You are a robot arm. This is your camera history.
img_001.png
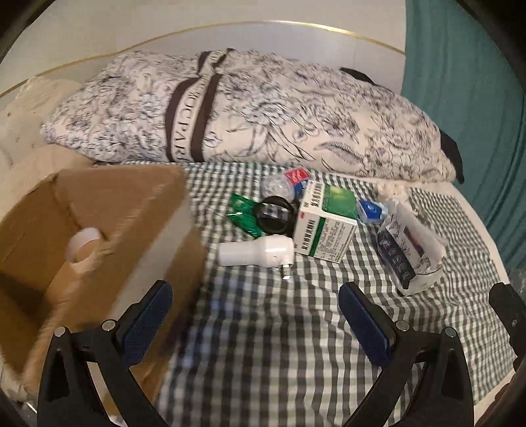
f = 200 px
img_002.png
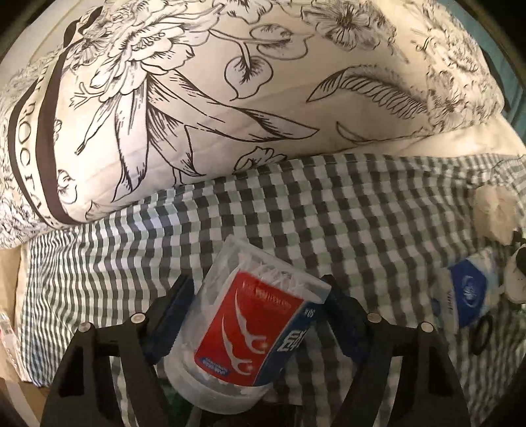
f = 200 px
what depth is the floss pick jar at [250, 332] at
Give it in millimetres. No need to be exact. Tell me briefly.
Its depth is about 78 mm.

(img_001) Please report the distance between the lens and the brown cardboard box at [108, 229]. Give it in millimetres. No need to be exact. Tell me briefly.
I'd estimate 256 mm.

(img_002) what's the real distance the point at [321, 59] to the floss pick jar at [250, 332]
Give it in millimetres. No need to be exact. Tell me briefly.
Straight line: 176 mm.

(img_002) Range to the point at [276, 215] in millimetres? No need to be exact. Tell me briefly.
154 mm from the camera.

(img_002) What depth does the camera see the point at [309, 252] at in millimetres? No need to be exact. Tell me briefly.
I'd estimate 139 mm.

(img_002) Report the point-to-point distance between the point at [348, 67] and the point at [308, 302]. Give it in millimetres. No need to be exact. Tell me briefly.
roughly 163 mm

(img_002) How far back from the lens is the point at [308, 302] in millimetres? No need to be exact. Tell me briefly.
Roughly 82 mm from the viewpoint.

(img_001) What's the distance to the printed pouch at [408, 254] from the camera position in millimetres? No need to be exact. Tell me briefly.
225 mm from the camera.

